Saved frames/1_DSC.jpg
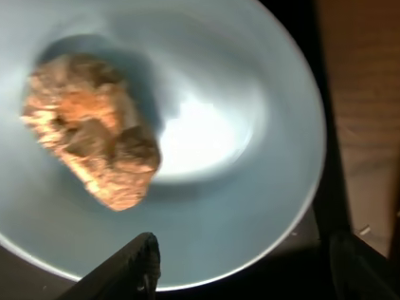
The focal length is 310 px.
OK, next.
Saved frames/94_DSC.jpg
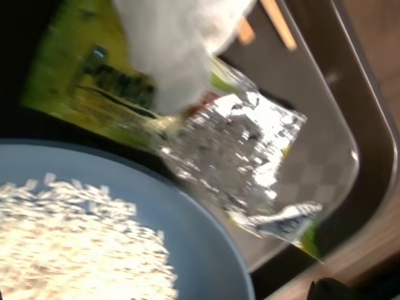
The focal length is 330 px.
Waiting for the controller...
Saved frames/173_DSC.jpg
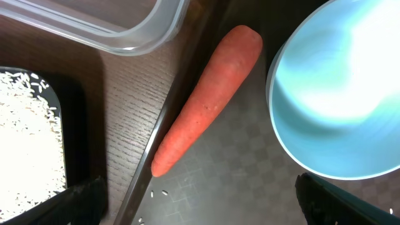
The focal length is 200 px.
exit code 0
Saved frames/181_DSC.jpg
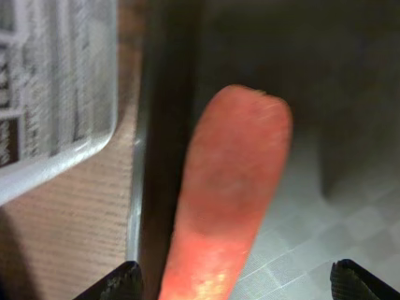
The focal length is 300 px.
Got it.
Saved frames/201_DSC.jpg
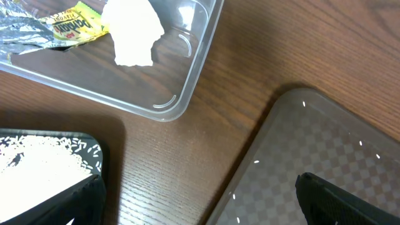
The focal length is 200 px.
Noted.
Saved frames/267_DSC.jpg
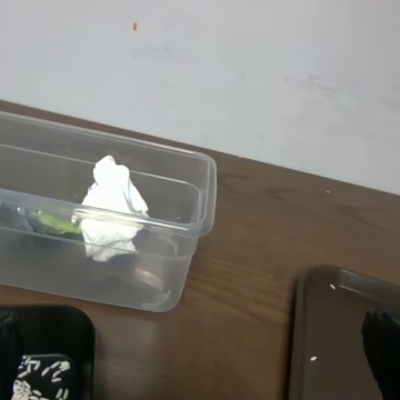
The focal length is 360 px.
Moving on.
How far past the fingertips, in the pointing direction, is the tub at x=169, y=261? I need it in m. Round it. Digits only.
0.15
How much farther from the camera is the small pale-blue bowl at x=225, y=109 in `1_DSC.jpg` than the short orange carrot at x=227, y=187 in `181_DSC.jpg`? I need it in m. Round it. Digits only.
0.05
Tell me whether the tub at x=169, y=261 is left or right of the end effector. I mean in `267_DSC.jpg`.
left
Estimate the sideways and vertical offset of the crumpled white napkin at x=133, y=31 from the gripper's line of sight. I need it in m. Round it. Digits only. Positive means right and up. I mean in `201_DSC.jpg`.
-0.08, 0.05
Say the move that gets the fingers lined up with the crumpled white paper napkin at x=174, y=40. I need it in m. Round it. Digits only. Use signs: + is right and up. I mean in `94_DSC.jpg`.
0.01, 0.07
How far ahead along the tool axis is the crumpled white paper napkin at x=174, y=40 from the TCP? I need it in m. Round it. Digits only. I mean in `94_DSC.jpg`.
0.06
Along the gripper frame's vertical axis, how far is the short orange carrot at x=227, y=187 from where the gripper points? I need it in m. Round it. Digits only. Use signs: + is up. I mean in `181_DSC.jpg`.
0.03
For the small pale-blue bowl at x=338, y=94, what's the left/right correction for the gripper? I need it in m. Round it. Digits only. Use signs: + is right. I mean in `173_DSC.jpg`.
0.12
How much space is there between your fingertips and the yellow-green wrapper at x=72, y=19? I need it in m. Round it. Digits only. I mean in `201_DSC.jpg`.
0.24
